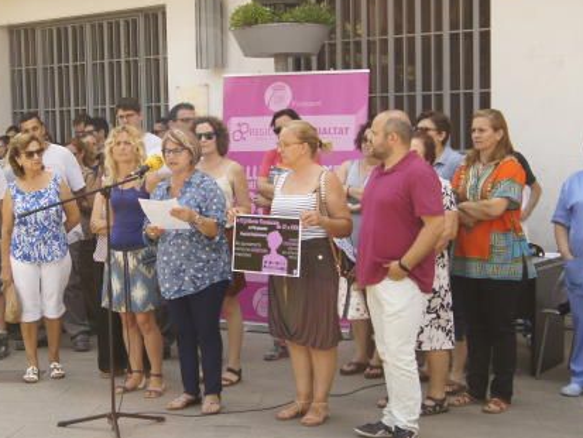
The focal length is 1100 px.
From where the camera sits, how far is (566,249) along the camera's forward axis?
7.25 metres

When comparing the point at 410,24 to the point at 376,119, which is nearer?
the point at 376,119

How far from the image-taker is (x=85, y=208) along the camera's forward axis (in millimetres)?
8724

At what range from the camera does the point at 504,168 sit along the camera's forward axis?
6699mm

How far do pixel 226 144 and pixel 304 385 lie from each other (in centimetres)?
169

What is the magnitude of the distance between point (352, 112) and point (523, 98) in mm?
1695

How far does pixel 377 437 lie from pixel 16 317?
2.99 m

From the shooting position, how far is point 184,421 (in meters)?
6.61

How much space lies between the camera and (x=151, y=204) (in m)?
6.47

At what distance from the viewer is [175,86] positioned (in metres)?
11.9

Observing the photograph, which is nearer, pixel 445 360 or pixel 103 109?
pixel 445 360

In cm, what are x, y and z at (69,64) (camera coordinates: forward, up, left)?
(1338, 190, 272)

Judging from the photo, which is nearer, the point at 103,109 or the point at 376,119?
the point at 376,119

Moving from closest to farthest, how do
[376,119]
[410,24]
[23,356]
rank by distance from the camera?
1. [376,119]
2. [23,356]
3. [410,24]

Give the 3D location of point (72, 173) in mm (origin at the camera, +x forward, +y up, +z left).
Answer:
(8202, 347, 1650)

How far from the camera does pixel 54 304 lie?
7.67 metres

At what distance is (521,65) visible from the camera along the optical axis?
31.2ft

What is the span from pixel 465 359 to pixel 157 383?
79.6 inches

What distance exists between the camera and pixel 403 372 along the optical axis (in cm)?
588

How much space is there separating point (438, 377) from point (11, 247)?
10.1ft

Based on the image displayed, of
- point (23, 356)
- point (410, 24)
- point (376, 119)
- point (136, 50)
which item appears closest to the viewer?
point (376, 119)

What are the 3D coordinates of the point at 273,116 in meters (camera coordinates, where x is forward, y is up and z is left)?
(8.73, 0.81, 0.15)

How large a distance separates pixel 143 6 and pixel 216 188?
5.97 meters
